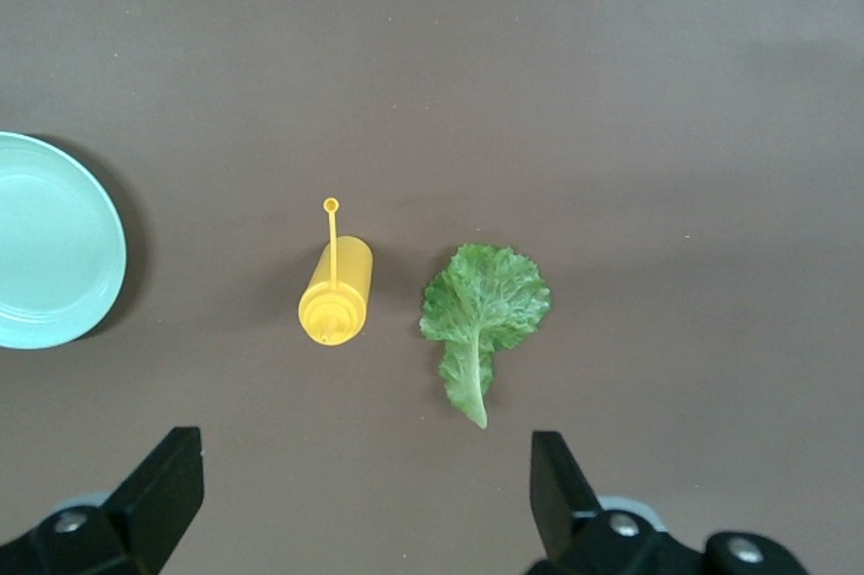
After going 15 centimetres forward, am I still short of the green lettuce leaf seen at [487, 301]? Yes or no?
yes

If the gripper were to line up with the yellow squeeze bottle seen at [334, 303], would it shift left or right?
left

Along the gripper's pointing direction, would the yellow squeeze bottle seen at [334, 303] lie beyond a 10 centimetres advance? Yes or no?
yes

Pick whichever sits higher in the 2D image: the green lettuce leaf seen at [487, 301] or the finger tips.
the green lettuce leaf seen at [487, 301]

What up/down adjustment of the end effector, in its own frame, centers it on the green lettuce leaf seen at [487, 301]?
down by 4.0 centimetres

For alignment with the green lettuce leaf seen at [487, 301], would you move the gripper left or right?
right

